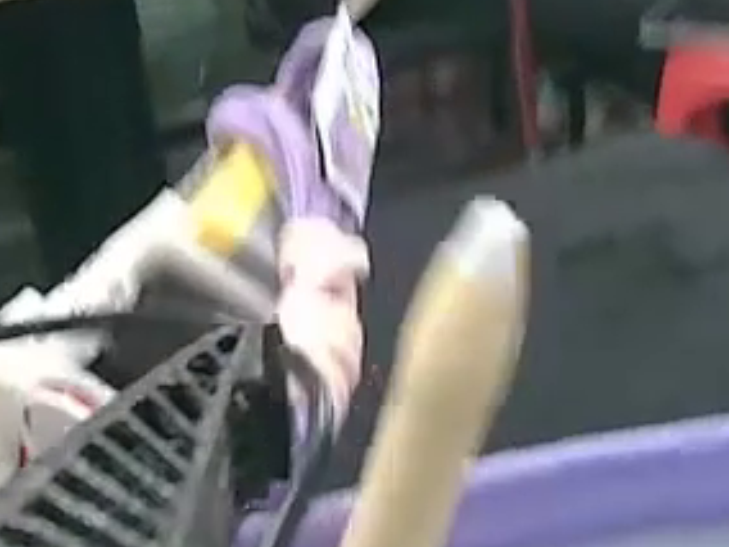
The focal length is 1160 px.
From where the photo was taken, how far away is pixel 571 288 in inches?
23.38

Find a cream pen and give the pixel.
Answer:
[419, 442]

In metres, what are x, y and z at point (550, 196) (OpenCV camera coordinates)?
(0.109, -0.045, 0.679)

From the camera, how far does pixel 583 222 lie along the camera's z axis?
0.648 metres

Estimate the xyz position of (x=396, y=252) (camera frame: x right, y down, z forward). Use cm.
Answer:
(1.8, -1.1, 64.4)

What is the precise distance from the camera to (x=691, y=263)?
603mm

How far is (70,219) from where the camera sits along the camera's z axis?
5.198ft

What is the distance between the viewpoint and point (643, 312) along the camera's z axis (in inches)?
22.42

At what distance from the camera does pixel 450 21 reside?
188.8 cm

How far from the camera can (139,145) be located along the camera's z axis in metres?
1.559

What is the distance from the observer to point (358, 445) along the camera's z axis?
0.511 m
